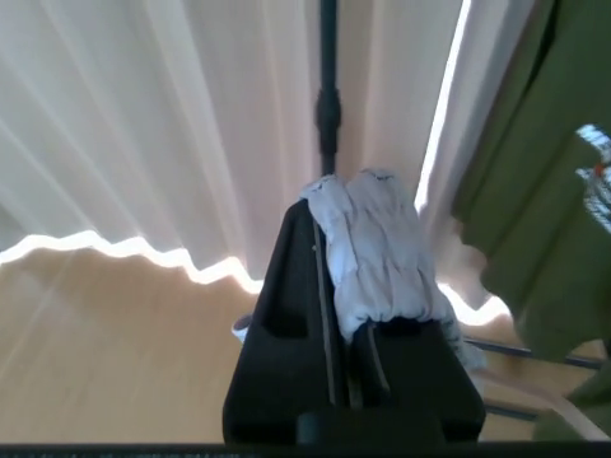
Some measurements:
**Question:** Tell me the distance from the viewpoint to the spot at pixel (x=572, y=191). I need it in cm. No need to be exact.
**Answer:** Approx. 53 centimetres.

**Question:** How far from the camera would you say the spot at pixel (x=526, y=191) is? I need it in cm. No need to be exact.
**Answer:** Approx. 62 centimetres.

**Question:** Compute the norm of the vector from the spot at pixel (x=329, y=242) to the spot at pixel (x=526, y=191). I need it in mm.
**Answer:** Approx. 620 millimetres.

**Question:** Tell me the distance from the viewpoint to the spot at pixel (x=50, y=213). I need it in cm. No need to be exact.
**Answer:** Approx. 129 centimetres.

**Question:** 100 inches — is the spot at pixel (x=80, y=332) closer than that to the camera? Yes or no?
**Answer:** Yes.

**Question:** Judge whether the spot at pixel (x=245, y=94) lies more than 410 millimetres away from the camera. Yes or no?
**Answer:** Yes.

